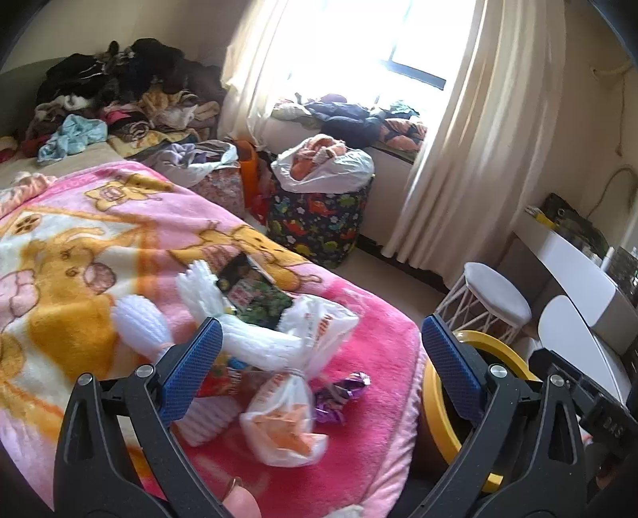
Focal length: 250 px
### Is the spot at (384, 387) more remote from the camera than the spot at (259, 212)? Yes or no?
No

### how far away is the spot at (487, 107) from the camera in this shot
Roughly 86.9 centimetres

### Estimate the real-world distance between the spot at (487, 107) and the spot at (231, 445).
Roughly 148.6 centimetres

